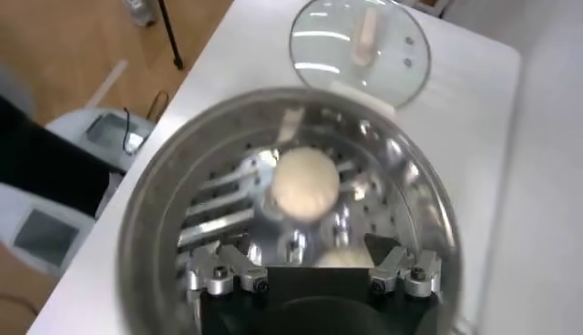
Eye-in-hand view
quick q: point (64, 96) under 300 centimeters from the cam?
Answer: yes
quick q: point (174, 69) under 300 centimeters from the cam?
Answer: yes
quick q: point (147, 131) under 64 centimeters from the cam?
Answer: no
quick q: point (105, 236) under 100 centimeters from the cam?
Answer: yes
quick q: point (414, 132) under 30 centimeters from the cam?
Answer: no
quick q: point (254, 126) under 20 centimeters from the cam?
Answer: no
